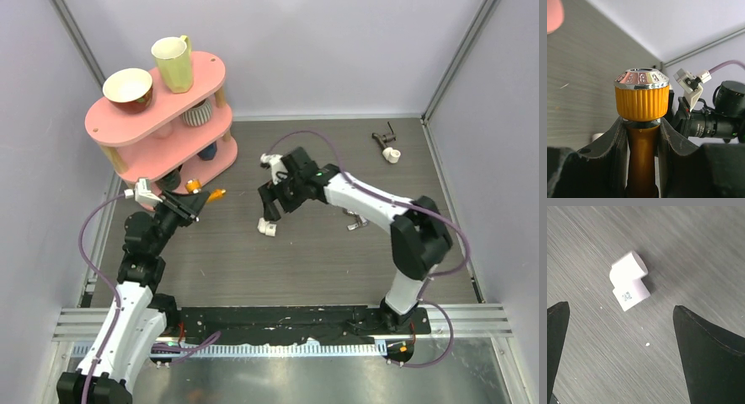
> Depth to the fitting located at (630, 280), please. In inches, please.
9.8 inches
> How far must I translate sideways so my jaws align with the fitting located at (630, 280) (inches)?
0.4 inches right
